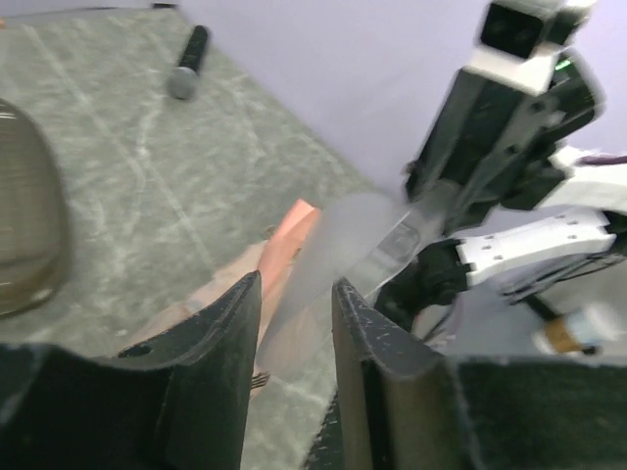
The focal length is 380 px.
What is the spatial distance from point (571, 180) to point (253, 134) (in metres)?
0.53

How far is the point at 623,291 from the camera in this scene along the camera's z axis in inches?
34.27

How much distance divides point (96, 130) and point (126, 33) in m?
0.28

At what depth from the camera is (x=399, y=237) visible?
0.641ft

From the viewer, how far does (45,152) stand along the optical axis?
1.329 feet

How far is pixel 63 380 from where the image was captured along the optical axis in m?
0.04

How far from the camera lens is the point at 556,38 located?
258 mm

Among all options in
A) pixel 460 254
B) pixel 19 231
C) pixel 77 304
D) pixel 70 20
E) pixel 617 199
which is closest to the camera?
pixel 19 231

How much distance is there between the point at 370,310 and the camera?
0.11 meters

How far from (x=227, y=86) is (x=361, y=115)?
0.935ft

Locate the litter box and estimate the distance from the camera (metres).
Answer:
(24, 216), 0.358 metres

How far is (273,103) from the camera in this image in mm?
837

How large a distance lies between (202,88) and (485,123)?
0.60 meters

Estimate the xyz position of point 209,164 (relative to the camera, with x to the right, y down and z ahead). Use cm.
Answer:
(-16.9, -11.9, 62.8)

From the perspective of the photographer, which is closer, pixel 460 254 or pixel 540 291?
pixel 460 254

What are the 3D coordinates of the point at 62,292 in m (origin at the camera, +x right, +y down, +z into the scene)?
(-0.269, 0.059, 0.408)

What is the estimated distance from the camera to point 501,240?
569mm

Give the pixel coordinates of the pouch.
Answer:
(295, 236)

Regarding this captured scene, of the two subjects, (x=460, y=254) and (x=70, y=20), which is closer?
(x=460, y=254)
